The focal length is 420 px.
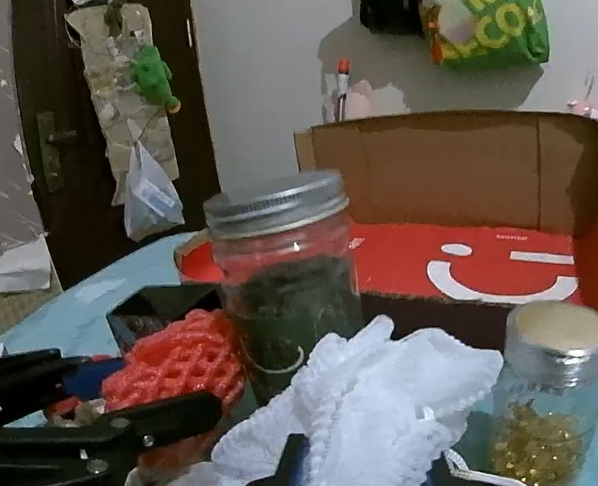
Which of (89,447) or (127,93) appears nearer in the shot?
(89,447)

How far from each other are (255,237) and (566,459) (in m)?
0.141

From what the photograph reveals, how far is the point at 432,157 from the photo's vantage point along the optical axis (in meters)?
0.456

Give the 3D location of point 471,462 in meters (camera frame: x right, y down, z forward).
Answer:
(0.077, 0.097, 0.155)

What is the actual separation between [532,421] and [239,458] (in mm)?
101

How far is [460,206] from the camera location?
45.5 cm

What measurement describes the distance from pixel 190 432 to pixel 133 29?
1.560 meters

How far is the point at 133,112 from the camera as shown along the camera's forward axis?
1.325 metres

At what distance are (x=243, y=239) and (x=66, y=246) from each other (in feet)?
4.111

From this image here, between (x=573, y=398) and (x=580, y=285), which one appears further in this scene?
(x=580, y=285)

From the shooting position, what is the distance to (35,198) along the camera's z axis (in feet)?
3.522

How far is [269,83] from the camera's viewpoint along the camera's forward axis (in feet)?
4.868

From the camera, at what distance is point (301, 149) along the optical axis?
1.695 feet

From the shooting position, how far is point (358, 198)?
52.4 cm

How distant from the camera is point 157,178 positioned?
132.2cm

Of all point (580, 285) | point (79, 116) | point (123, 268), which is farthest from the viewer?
point (79, 116)

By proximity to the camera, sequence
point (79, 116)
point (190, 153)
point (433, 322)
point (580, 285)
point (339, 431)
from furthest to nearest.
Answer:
1. point (190, 153)
2. point (79, 116)
3. point (580, 285)
4. point (433, 322)
5. point (339, 431)

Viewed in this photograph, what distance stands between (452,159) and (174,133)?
1.322m

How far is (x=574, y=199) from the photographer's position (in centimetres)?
37.4

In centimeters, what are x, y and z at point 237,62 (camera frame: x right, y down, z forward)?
(-26.0, -72.5, 152.2)

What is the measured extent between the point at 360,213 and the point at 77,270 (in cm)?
104.6

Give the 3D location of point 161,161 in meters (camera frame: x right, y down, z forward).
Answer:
(-0.512, -0.321, 1.464)

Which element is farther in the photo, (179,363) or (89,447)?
(179,363)
